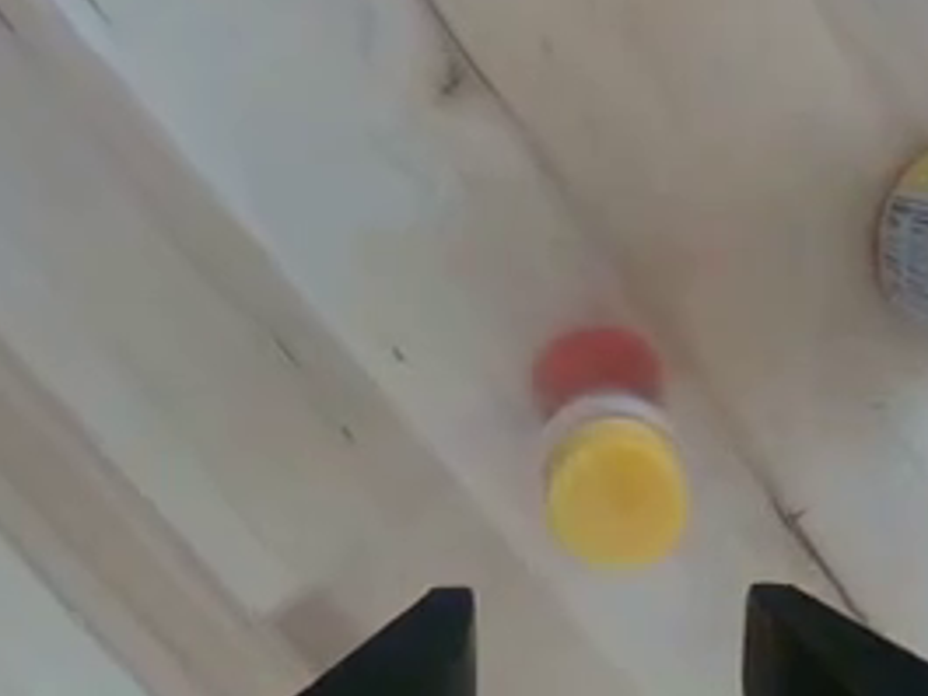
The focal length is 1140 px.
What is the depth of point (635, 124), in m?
0.175
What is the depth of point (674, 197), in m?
0.178
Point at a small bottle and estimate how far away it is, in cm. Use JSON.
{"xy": [628, 459], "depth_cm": 12.7}
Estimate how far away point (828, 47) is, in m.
0.171
